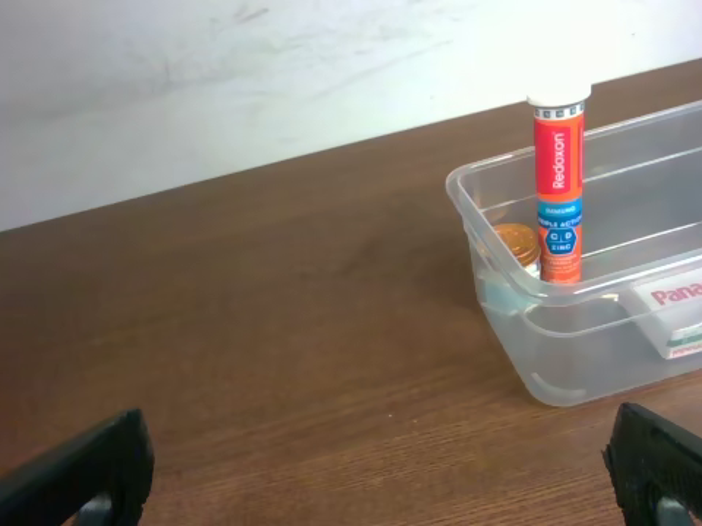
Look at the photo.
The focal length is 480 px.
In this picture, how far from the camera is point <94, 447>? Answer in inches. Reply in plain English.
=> Point <94, 447> lies at roughly 3.2 inches from the camera.
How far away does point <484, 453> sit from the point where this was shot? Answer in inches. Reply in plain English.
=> The distance between the lens and point <484, 453> is 9.8 inches.
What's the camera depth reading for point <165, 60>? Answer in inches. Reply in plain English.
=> In camera coordinates, point <165, 60> has a depth of 21.0 inches.
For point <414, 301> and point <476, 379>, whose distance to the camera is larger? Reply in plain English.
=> Of the two, point <414, 301> and point <476, 379>, the farther is point <414, 301>.
